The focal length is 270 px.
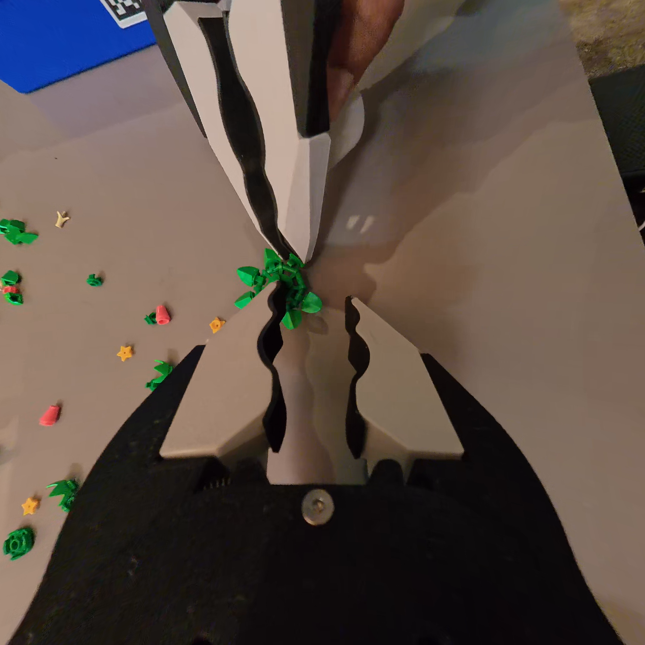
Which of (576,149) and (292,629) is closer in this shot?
(292,629)

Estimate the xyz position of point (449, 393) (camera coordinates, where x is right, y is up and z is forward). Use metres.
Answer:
(0.037, -0.020, 0.078)

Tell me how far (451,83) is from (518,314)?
6.04 inches

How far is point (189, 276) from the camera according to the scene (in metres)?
0.181

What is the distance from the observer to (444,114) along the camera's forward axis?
0.171 m

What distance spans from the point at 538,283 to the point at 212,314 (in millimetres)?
191

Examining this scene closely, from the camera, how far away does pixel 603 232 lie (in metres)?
0.146

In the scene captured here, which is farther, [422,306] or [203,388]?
[422,306]

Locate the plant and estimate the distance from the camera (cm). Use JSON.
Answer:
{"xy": [312, 303], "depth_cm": 14.7}

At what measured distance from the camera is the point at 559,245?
14.8 centimetres

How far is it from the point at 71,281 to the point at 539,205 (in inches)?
12.15

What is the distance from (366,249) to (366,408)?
0.115 meters

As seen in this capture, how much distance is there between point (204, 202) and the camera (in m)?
0.189

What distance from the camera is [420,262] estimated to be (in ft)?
0.521

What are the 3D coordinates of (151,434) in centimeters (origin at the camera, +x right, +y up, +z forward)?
(-4.2, -2.8, 6.7)

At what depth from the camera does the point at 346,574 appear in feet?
0.139

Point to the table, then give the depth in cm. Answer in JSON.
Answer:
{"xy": [488, 314], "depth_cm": 14.8}

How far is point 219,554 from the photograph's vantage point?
44 mm
